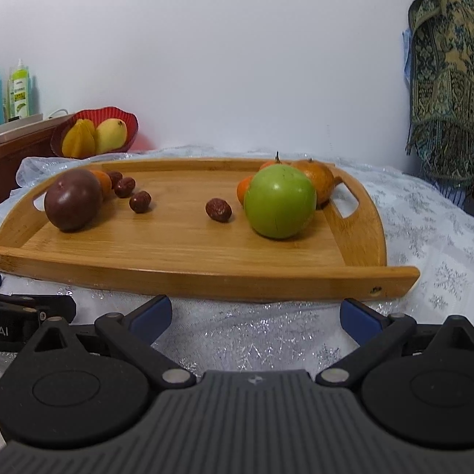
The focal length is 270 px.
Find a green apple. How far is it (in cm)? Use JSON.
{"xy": [281, 196], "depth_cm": 19.7}
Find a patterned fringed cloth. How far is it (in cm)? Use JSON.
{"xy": [467, 94], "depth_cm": 45.8}
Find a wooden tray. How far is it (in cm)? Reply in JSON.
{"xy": [171, 251], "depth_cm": 20.4}
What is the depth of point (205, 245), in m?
0.212
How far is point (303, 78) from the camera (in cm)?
59.5
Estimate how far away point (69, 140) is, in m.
0.436
